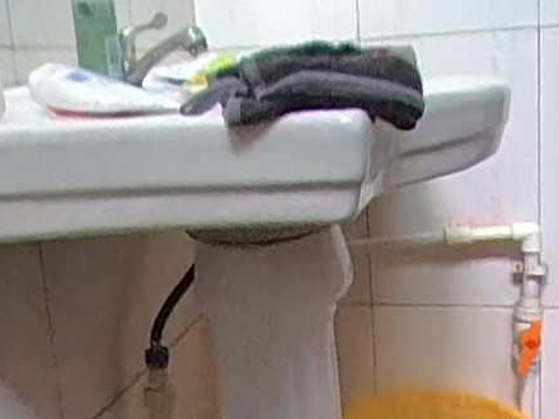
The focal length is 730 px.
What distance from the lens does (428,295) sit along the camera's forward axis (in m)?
1.097

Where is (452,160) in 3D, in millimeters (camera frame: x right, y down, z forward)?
(130, -37, 545)

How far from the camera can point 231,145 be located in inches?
16.75

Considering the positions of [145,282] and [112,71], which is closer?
[112,71]

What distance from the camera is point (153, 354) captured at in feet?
2.823

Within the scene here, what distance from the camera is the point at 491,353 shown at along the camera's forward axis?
1.163 metres

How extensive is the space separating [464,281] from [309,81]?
30.17 inches

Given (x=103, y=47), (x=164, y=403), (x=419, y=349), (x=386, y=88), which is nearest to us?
(x=386, y=88)

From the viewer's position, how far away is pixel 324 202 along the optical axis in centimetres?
41.3

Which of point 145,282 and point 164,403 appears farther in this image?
point 164,403

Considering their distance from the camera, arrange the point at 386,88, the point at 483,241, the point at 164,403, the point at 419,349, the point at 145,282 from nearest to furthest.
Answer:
the point at 386,88, the point at 145,282, the point at 164,403, the point at 483,241, the point at 419,349

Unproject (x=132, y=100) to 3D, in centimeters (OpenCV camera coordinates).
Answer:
(-10.0, -7.4, 50.4)

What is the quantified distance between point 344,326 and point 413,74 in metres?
0.762

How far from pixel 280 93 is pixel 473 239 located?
666mm

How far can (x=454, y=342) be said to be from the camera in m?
1.141

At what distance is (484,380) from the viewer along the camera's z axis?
3.961 feet

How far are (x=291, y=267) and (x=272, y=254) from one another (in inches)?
0.95

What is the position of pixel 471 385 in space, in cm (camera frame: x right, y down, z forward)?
(32.0, 29.2, 121.0)

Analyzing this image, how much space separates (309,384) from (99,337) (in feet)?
0.849

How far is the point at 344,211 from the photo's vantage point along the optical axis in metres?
0.418

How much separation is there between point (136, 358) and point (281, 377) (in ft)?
0.721

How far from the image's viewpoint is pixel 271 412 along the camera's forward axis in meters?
0.734

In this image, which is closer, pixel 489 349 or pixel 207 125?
pixel 207 125
